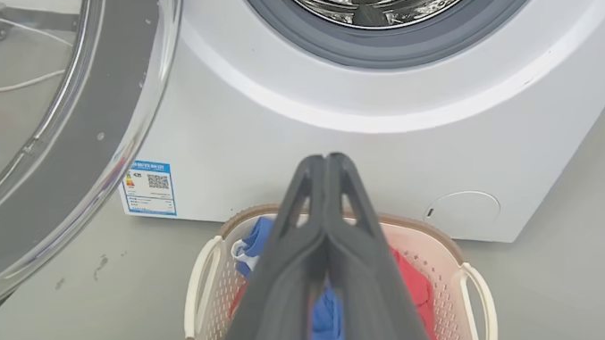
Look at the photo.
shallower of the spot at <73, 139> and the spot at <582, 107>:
the spot at <73, 139>
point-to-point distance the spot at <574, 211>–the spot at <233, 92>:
27.0 inches
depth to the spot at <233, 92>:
20.1 inches
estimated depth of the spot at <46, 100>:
12.4 inches
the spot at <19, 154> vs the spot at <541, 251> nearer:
the spot at <19, 154>
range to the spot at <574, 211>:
31.5 inches
